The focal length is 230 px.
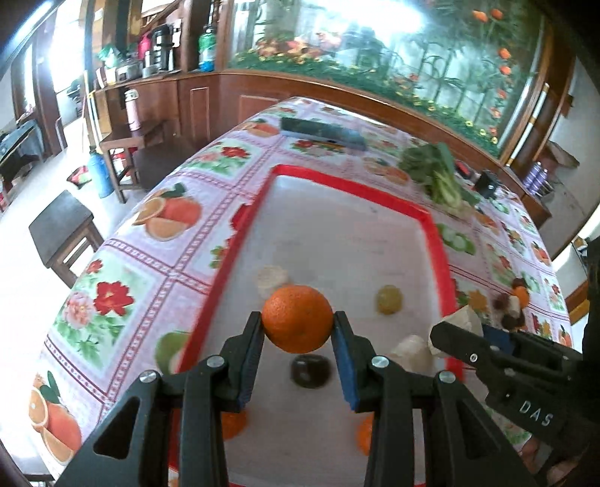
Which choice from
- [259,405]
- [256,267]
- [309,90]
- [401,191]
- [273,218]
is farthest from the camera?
[309,90]

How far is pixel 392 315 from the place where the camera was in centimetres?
18.9

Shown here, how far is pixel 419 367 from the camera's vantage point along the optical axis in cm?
13.0

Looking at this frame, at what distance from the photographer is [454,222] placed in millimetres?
304

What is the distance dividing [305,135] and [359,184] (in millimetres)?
178

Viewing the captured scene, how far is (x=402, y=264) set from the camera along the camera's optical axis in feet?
0.747

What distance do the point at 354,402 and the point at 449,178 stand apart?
15.92 inches

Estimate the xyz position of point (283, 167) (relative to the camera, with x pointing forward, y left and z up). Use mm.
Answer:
(250, 15, 104)

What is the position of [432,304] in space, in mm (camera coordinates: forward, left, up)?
(201, -138, -48)

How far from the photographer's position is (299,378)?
131 millimetres

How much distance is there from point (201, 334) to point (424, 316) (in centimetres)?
19.6

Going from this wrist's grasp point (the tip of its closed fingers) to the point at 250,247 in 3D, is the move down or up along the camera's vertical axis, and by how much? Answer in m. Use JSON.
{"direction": "up", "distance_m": 0.044}

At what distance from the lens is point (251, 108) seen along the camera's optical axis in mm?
1096

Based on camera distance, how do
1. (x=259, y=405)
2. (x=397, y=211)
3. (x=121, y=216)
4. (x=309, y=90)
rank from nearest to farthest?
(x=259, y=405) < (x=397, y=211) < (x=309, y=90) < (x=121, y=216)

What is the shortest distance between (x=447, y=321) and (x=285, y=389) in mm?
123

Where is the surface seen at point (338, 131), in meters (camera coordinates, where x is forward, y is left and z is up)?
(0.397, -0.082, 0.248)

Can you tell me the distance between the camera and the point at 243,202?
0.241 m

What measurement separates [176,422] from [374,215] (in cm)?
27.7

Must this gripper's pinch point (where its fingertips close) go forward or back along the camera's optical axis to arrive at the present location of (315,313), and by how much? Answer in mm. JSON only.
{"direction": "back", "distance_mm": 28}

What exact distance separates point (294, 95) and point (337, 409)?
51.05 inches

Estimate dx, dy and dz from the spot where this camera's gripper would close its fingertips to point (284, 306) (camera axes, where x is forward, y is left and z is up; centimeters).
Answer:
(-2.8, 0.5, 1.2)

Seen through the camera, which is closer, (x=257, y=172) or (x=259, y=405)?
(x=259, y=405)

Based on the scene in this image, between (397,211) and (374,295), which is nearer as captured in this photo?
(374,295)

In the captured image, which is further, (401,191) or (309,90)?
(309,90)

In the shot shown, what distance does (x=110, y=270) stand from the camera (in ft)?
0.510

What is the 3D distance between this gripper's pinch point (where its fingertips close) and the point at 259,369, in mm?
52

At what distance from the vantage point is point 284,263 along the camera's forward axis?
202 millimetres
